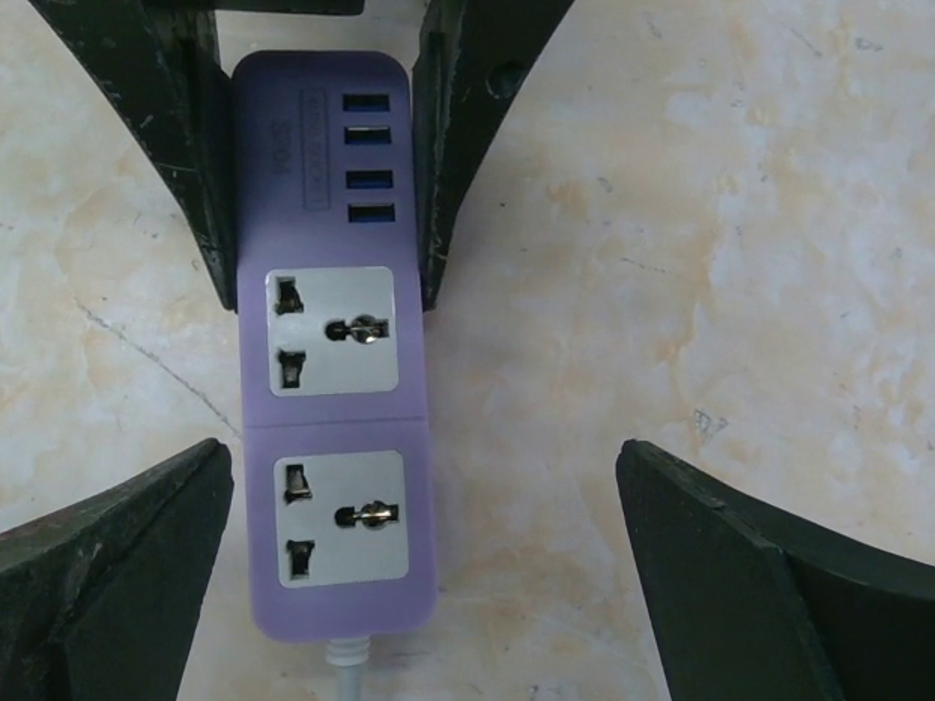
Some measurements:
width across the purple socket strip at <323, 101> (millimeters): 48
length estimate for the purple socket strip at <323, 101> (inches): 6.1
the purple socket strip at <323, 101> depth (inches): 6.9
